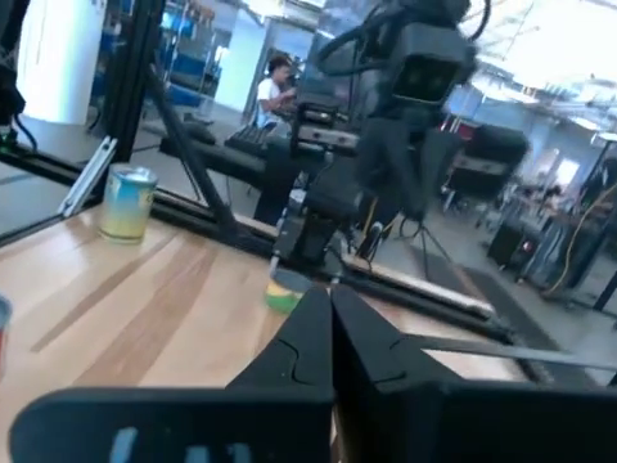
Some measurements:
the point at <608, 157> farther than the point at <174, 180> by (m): 3.366
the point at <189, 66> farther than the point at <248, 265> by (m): 3.451
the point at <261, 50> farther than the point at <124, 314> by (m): 3.490
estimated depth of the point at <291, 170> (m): 1.112
